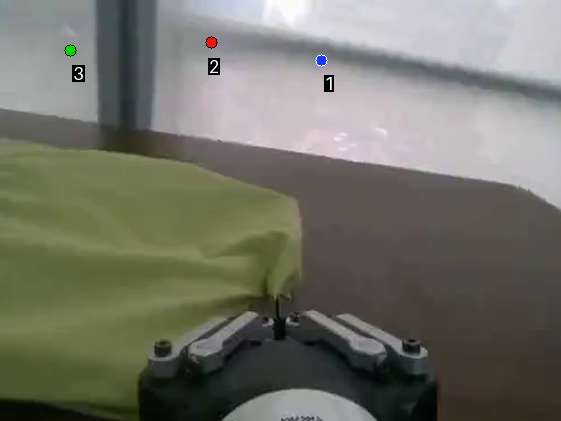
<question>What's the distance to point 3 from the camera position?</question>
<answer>25.0 inches</answer>
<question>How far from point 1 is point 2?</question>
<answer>7.8 inches</answer>
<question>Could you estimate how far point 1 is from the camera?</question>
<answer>26.6 inches</answer>
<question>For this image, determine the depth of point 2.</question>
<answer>25.8 inches</answer>
